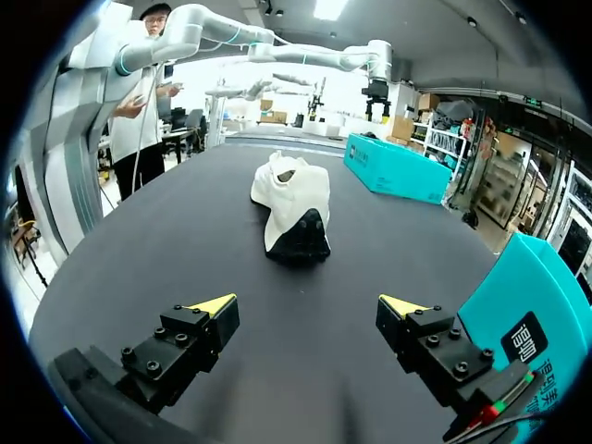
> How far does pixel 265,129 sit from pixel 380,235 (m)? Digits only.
1.971
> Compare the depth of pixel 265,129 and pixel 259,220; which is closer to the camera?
pixel 259,220
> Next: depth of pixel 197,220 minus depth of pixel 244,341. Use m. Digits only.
0.147
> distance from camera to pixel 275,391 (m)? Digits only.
0.116
